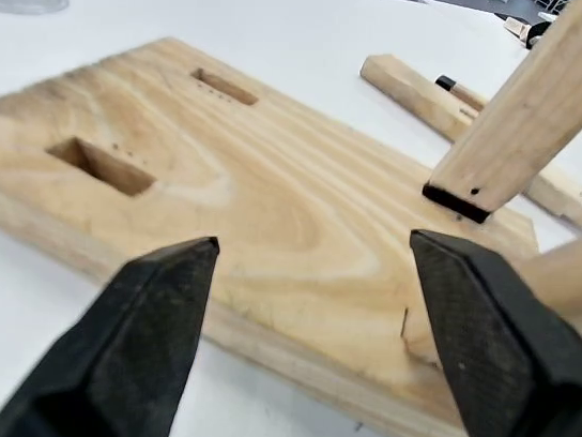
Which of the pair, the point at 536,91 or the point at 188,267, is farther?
the point at 536,91

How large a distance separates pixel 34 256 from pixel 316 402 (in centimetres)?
12.2

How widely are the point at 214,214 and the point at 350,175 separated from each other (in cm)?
8.6

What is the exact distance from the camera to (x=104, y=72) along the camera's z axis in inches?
6.57

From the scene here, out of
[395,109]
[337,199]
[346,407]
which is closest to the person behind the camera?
[346,407]

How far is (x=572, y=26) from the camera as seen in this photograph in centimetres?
13.7

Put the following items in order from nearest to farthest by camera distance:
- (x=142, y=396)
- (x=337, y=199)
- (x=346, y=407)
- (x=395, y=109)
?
(x=142, y=396) → (x=346, y=407) → (x=337, y=199) → (x=395, y=109)

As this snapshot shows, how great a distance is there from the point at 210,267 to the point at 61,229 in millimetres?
59

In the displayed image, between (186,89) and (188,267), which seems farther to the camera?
(186,89)

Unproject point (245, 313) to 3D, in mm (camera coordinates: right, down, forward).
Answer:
(-15, 31, 105)

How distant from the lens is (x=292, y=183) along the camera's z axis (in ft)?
0.518

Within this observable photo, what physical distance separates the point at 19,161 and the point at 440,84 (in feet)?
1.235

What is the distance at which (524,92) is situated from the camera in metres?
0.157

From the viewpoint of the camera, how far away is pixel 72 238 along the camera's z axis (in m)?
0.112

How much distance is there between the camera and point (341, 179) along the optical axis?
176mm

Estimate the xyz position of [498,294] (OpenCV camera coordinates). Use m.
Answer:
(0.039, 0.014, 0.060)

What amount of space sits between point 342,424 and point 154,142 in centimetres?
13.9

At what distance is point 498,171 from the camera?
6.99 inches

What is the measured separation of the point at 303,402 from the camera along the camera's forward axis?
121mm

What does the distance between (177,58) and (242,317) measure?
16.9cm

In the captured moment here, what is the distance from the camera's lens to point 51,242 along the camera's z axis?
0.388ft

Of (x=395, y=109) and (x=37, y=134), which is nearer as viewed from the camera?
(x=37, y=134)

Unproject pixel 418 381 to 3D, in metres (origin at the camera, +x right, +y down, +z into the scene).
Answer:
(0.043, 0.055, 0.107)
